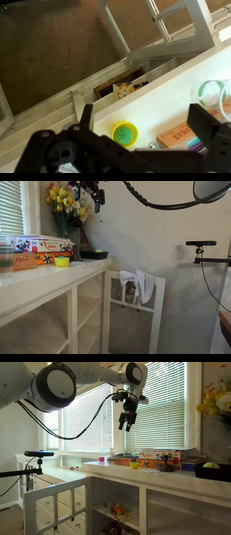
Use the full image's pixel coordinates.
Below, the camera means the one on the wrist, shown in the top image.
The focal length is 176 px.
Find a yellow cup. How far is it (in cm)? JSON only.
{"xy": [136, 133], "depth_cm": 38.0}
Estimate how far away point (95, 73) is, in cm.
142.0
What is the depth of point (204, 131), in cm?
13.4
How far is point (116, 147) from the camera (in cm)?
8.9
